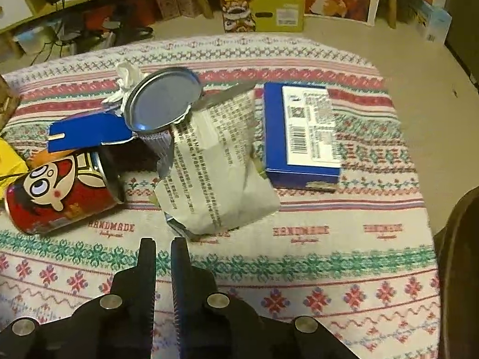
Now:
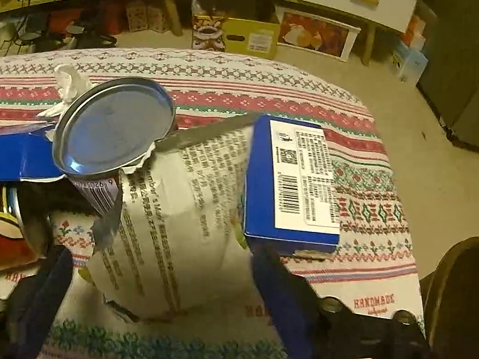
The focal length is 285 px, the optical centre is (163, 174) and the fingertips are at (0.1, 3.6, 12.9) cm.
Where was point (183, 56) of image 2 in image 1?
[212, 41]
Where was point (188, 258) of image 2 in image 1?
[221, 180]
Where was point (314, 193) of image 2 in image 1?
[319, 138]
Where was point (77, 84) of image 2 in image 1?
[132, 75]
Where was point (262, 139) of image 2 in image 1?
[274, 101]
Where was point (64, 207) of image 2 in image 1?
[131, 169]
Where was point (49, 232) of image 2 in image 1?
[122, 188]
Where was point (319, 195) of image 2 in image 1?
[323, 139]
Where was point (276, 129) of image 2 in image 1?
[288, 92]
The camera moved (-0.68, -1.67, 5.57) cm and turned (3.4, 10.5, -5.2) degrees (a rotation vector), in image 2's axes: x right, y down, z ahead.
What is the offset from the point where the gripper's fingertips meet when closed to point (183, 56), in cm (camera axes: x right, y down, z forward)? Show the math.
Same point in image 1: (212, 41)
Lens distortion: too large to triangulate
Estimated depth ≈ 26.6 cm
Right of the camera ≈ 2.0 cm
Down from the camera ≈ -11.8 cm
From the fingertips = (right, down, depth) - fingertips = (2.0, -11.8, 26.6) - (0.1, 3.6, 12.9) = (1.9, -15.4, 13.7) cm
Between the fingers? no
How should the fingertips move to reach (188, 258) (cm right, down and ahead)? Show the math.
Same point in image 1: (221, 180)
Lens distortion: small
Without the rotation = (221, 180) rotated by (-3.4, -10.5, 5.2) degrees = (167, 200)
Parallax in y = 200 - 258 = -58 px
Pixels from centre = 200 - 174 = 26 px
Depth = (focal length * move down - pixels from centre * move ahead) / parallax = (285 * (-1.67) - 26 * 5.57) / (-58) = (-475.95 - 144.82) / (-58) = -620.77 / (-58) = 10.7 cm
Right of the camera ≈ 1.0 cm
Down from the camera ≈ 3.3 cm
From the fingertips = (right, down, depth) - fingertips = (1.0, 3.3, 10.7) - (0.1, 3.6, 12.9) = (0.9, -0.3, -2.2) cm
Between the fingers? yes
